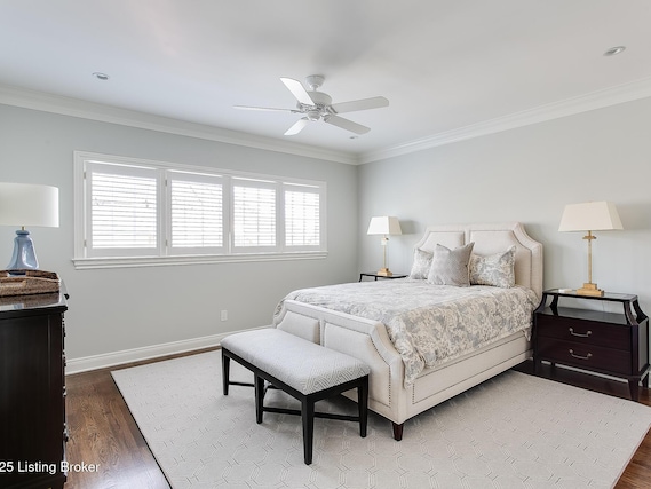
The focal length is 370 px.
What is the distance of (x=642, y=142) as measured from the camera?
3.13 metres

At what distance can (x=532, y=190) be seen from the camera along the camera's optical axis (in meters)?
3.86

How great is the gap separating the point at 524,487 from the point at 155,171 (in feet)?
13.8

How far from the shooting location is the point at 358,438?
236 cm

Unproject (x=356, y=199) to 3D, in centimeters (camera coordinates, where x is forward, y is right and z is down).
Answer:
(599, 51, -73)

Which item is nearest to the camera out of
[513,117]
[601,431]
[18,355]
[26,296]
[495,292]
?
[18,355]

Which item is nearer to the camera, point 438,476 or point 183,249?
point 438,476

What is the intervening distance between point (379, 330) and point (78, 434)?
2.11 metres

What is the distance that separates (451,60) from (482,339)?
2163 mm

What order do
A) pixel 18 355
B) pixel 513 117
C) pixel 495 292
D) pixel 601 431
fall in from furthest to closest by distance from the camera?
1. pixel 513 117
2. pixel 495 292
3. pixel 601 431
4. pixel 18 355

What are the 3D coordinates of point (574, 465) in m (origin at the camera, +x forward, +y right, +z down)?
(2.03, 1.41, 1.25)

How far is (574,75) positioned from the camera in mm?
2951

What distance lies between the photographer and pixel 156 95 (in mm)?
3457

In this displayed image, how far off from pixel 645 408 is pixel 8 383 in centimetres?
400

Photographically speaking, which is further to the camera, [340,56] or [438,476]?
[340,56]

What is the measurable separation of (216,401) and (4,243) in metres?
2.39

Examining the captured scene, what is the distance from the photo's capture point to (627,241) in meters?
3.20

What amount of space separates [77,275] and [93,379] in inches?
39.6

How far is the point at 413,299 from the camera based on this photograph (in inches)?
116

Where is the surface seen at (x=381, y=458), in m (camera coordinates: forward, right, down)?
(2.13, 0.33, 1.25)

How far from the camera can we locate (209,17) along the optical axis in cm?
223

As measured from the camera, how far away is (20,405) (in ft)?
5.59

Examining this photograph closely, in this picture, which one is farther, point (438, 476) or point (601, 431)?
point (601, 431)
